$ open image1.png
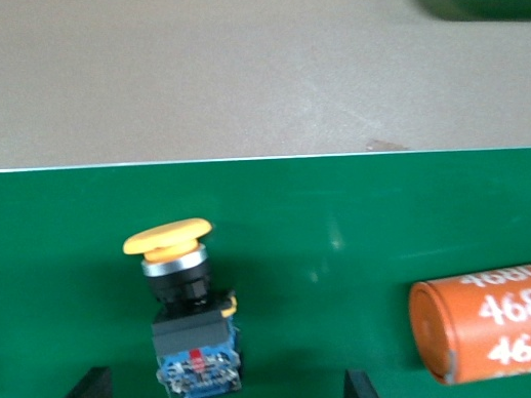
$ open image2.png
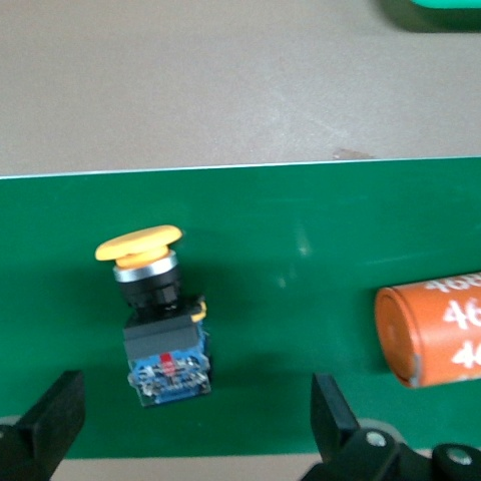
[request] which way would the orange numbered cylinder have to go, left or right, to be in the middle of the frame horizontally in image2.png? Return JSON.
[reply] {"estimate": "left"}
